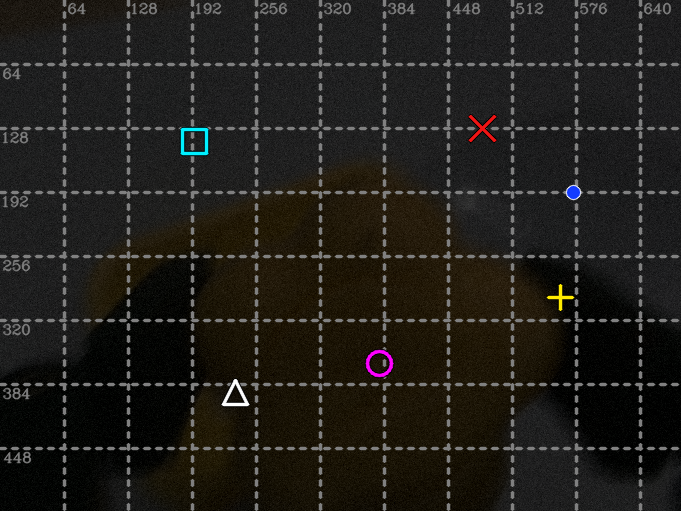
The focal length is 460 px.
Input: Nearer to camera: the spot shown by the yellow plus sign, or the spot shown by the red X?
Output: The spot shown by the yellow plus sign
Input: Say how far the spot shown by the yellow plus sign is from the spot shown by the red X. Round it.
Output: Around 0.21m
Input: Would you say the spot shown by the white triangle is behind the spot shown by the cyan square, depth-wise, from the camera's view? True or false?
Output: False
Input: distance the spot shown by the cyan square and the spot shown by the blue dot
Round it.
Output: Around 0.20m
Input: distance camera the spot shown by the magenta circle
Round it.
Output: Around 0.07m
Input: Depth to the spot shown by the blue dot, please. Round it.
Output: Around 0.25m
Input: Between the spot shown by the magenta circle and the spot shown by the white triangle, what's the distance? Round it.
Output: Around 0.02m
